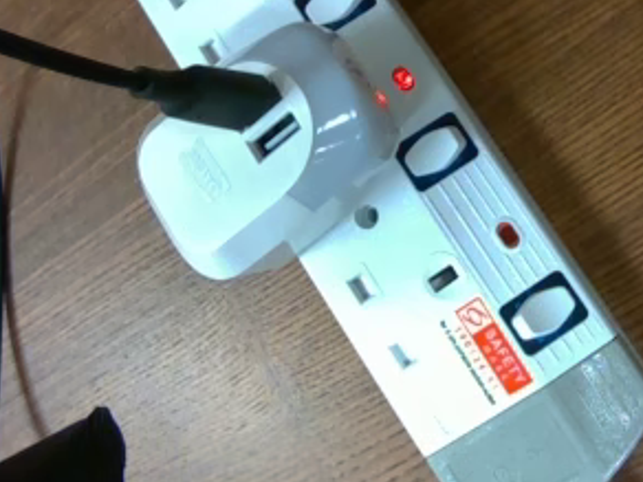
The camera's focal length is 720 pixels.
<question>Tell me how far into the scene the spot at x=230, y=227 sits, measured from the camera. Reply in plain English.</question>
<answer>The camera is 192 mm from the spot at x=230, y=227.</answer>
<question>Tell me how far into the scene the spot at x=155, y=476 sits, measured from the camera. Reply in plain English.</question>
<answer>The camera is 283 mm from the spot at x=155, y=476.</answer>
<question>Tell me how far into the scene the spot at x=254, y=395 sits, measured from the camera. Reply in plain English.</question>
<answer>The camera is 261 mm from the spot at x=254, y=395.</answer>
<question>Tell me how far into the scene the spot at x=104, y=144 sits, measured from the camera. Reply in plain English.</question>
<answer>The camera is 280 mm from the spot at x=104, y=144.</answer>
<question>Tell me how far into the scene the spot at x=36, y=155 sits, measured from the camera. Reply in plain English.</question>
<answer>The camera is 295 mm from the spot at x=36, y=155.</answer>
